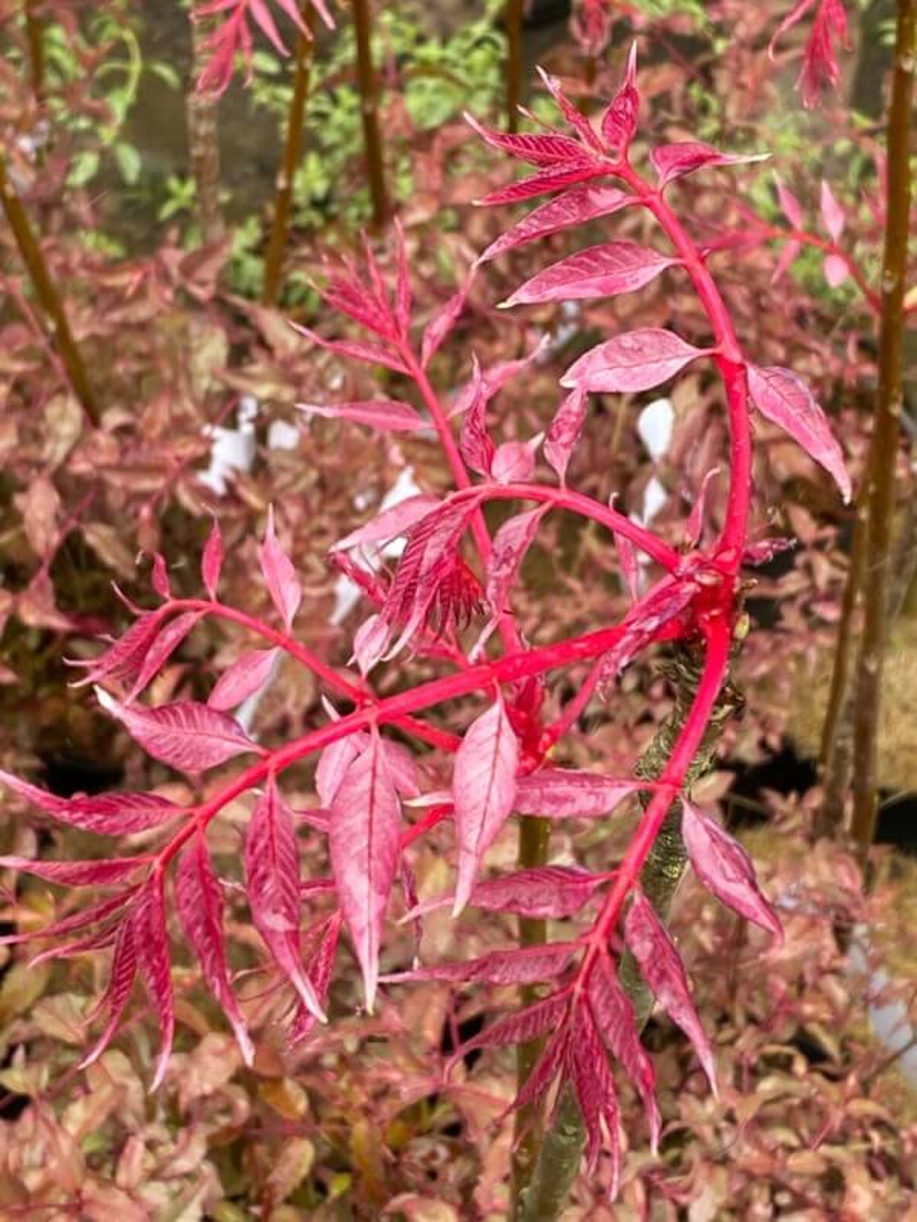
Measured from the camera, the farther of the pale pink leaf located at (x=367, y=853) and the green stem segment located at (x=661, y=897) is the green stem segment.
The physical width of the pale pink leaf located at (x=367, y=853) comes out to 1.9 cm.
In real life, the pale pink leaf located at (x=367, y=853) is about 7.7 cm long.
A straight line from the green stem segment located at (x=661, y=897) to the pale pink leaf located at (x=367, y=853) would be 18.3 cm long.
